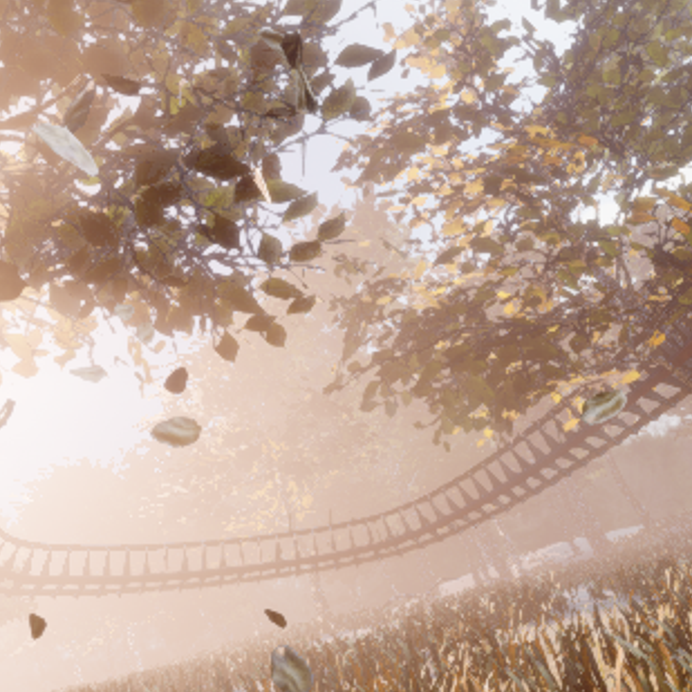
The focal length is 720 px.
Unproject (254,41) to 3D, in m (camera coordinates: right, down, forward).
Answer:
(-0.87, -2.67, 6.70)

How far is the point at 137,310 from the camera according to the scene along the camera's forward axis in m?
8.88

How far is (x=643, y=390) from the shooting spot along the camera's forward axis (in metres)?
23.0

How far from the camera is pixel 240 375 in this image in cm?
5219

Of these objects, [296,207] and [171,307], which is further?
[171,307]

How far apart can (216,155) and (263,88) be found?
739 mm

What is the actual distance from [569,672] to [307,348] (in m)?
51.9

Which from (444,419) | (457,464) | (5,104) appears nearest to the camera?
(5,104)

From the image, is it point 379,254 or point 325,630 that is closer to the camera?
point 325,630

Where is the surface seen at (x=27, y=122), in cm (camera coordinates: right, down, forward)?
(-243, -167, 537)

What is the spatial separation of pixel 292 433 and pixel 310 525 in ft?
104

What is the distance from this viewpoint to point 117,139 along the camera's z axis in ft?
29.3

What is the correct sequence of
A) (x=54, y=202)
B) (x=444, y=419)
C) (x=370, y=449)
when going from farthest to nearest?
(x=370, y=449) → (x=444, y=419) → (x=54, y=202)

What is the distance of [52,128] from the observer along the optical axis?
95.5 inches

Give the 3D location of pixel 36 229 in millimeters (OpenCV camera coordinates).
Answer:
(-3018, -1107, 6769)

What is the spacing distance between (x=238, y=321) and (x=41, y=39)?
50.6m

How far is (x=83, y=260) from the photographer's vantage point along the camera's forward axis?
285 inches

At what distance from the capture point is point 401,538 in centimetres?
3282

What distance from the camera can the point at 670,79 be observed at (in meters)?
20.4

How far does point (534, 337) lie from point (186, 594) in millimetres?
64656

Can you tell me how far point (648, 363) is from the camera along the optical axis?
22997 millimetres

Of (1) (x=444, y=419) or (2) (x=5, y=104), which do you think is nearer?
(2) (x=5, y=104)

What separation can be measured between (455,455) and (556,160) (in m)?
53.3
